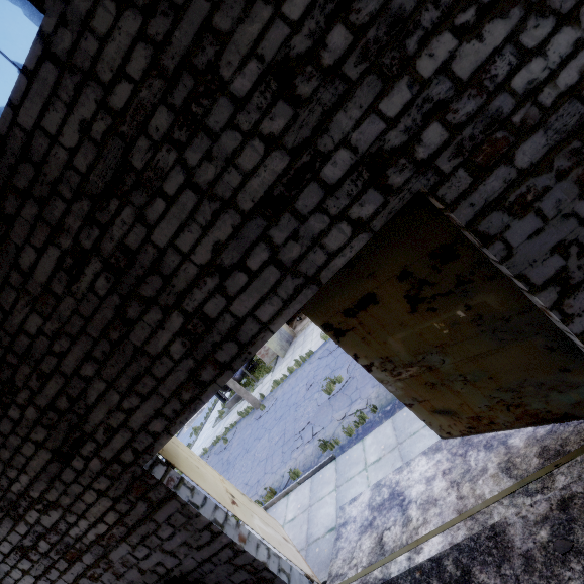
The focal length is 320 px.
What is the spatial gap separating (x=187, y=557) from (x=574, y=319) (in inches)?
261

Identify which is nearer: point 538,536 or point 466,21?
point 466,21

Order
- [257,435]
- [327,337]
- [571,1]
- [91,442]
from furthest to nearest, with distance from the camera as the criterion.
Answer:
[327,337] → [257,435] → [91,442] → [571,1]

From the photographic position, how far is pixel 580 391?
167 inches

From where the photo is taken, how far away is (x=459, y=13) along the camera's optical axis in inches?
117

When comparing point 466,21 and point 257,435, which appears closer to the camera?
point 466,21

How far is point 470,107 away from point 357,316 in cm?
302

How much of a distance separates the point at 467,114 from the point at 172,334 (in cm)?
407

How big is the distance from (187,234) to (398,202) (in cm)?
239

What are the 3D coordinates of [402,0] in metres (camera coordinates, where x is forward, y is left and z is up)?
(2.98, -0.98, 2.60)

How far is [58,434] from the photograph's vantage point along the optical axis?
16.2 feet

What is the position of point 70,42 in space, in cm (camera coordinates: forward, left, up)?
(339, 236, 263)

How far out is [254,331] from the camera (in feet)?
13.3

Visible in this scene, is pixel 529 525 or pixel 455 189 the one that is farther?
pixel 529 525

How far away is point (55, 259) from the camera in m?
4.10

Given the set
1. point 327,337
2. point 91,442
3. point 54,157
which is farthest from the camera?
point 327,337

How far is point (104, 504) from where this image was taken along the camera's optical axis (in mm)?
5248

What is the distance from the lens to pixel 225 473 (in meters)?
15.0

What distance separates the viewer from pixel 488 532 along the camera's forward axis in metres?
4.34

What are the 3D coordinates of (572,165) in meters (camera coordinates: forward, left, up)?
(3.17, -2.63, 1.19)

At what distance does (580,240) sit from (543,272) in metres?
0.42

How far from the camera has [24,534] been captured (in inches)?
226

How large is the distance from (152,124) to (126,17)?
99cm
